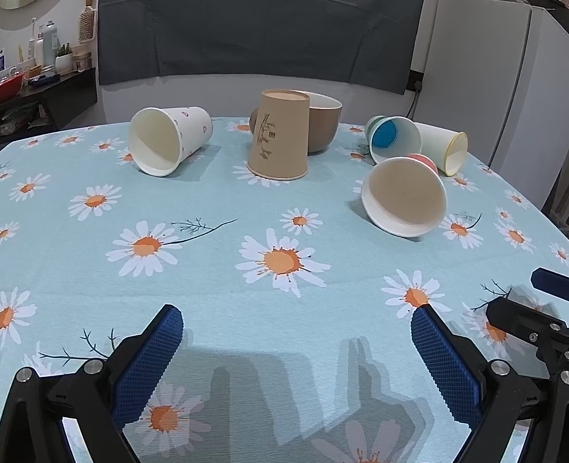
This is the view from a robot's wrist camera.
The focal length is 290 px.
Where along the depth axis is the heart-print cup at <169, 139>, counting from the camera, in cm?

26.6 centimeters

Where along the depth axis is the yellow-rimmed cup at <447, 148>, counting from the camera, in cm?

35.0 centimeters

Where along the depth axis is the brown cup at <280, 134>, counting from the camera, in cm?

27.3 centimeters

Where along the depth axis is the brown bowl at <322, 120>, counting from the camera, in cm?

32.1 centimeters

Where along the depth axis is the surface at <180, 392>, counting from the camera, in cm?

12.1 centimeters

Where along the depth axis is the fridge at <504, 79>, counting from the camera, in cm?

56.0 centimeters

